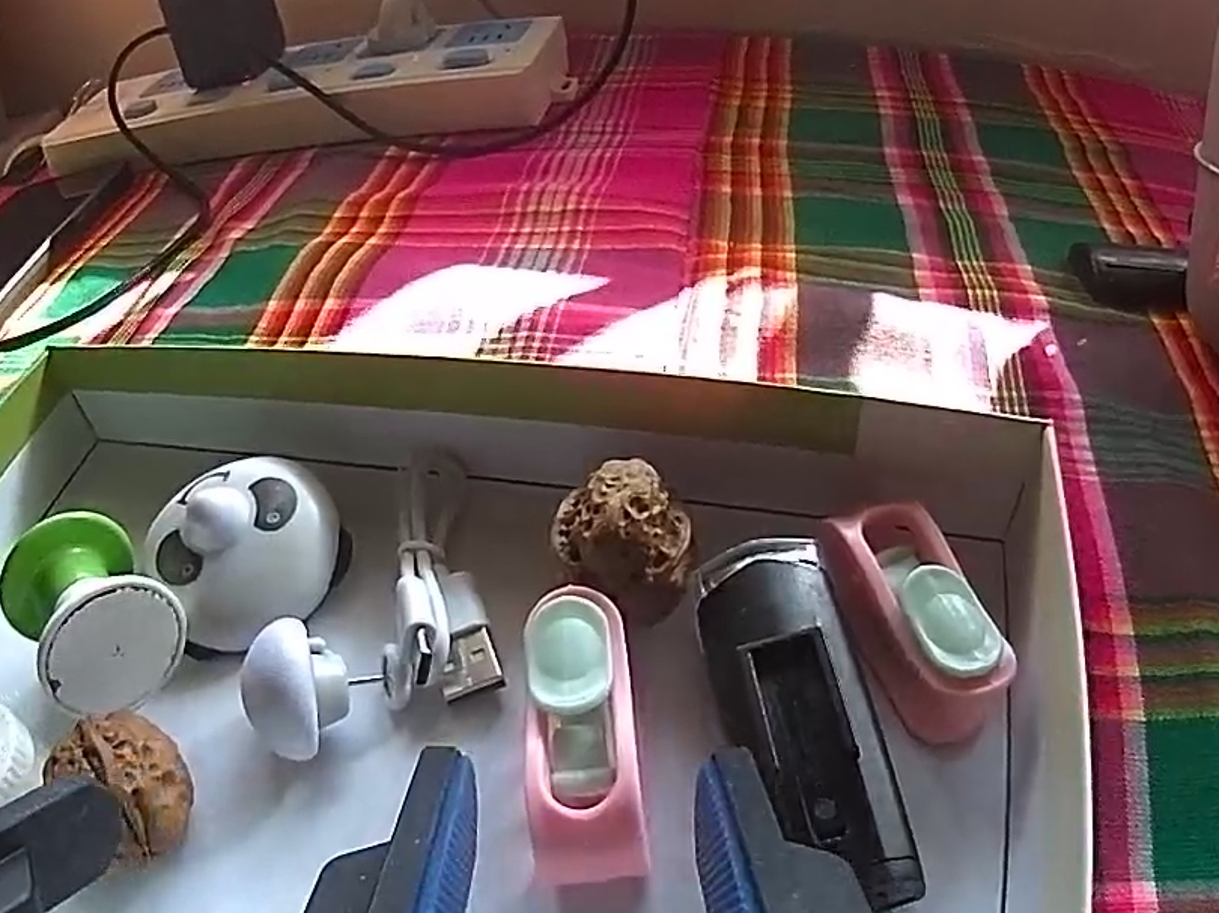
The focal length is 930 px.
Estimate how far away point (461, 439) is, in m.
0.200
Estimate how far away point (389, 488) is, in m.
0.209
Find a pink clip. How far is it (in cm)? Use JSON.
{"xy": [577, 727], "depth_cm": 14.3}
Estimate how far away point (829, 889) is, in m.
0.088
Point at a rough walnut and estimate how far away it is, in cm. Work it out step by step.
Position in the image: (616, 513)
Opposite edges: (569, 495), (690, 577)
Span in pixels = sqrt((690 - 569)^2 + (577 - 495)^2) = 146 px
Physical span: about 2.6 cm
Distance from the camera = focal length * physical span / span in pixels = 930 * 2.6 / 146 = 16.6 cm
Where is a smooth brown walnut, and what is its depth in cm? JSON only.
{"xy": [133, 761], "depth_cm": 14.7}
